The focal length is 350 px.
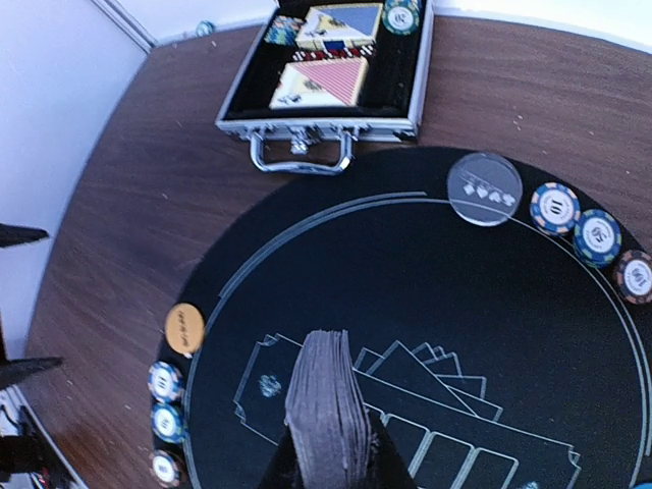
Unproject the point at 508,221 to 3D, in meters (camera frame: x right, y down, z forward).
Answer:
(0.135, -0.016, 0.239)

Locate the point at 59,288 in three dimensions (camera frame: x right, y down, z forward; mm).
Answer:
(-422, 73, 419)

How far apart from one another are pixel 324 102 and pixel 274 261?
0.153 meters

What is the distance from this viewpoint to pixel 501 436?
0.195 m

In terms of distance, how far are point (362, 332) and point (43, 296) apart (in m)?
0.538

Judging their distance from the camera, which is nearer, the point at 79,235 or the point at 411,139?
the point at 411,139

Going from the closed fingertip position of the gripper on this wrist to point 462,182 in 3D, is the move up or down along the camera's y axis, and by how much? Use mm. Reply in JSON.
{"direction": "up", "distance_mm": 101}

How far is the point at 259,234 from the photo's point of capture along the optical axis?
0.311 metres

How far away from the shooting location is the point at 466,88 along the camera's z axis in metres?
0.289

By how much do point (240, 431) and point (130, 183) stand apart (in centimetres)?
35.1

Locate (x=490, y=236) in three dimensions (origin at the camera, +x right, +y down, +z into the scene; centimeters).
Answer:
(12.0, -0.4, 24.1)

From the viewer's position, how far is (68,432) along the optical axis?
332 millimetres

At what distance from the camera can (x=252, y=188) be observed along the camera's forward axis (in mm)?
334

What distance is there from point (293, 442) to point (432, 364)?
182 mm

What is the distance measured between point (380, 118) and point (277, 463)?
25.8cm

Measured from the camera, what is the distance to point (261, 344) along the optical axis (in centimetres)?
27.8

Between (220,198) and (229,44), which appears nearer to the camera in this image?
(220,198)

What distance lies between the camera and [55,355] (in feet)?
1.256

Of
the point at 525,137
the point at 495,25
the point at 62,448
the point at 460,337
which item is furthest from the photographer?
the point at 62,448

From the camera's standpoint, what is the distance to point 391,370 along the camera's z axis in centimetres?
23.7

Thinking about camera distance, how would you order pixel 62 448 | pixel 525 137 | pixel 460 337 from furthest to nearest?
1. pixel 62 448
2. pixel 525 137
3. pixel 460 337

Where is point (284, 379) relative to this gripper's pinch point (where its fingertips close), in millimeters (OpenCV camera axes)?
(-39, 56, 169)

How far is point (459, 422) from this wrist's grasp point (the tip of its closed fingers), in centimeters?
16.3

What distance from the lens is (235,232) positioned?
1.056 ft

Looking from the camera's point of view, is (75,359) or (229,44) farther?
(229,44)

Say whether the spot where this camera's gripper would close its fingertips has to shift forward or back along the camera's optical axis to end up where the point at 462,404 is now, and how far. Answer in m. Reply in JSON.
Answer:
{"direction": "forward", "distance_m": 0.120}

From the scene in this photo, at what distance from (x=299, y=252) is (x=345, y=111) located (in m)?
0.126
